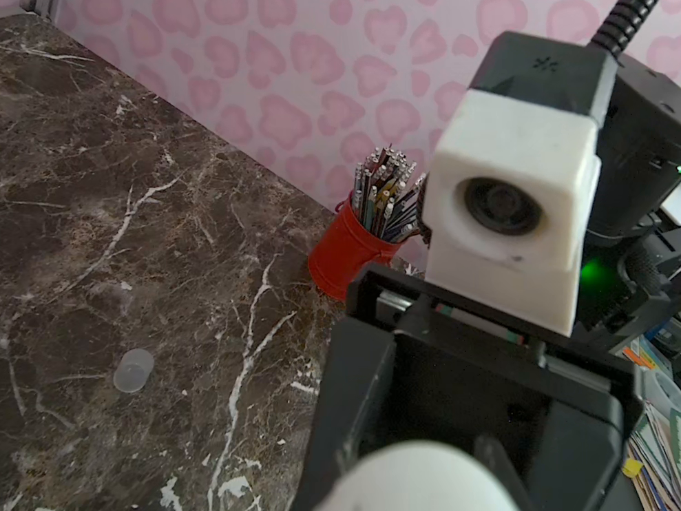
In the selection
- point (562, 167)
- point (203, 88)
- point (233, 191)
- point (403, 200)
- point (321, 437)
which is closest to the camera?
point (562, 167)

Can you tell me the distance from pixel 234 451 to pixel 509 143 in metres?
0.427

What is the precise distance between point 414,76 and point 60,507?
1.921 ft

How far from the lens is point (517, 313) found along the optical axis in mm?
153

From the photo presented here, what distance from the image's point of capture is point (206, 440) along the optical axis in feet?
1.483

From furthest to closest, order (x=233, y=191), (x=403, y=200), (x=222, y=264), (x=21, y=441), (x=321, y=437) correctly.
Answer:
1. (x=233, y=191)
2. (x=222, y=264)
3. (x=403, y=200)
4. (x=21, y=441)
5. (x=321, y=437)

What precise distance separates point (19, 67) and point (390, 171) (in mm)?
468

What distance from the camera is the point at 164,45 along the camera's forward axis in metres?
0.733

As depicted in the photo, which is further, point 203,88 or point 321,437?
point 203,88

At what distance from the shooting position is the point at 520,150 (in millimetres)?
90

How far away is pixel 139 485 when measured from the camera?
1.340ft

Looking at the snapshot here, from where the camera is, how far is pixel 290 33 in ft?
2.212

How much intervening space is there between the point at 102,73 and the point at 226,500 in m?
0.548

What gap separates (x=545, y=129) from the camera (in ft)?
0.297

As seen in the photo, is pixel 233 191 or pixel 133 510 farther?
pixel 233 191

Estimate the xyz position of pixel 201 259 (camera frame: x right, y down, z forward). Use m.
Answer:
(-0.154, 0.001, 0.567)

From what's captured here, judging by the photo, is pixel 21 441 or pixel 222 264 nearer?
pixel 21 441

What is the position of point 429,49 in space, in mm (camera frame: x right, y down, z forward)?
(129, -281, 637)

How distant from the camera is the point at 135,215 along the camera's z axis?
561 mm

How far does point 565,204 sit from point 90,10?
0.836 meters

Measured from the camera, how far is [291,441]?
487 mm

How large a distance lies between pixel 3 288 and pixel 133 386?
0.444 feet

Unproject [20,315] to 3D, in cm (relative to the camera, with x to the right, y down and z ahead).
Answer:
(-26.3, 4.3, 44.4)
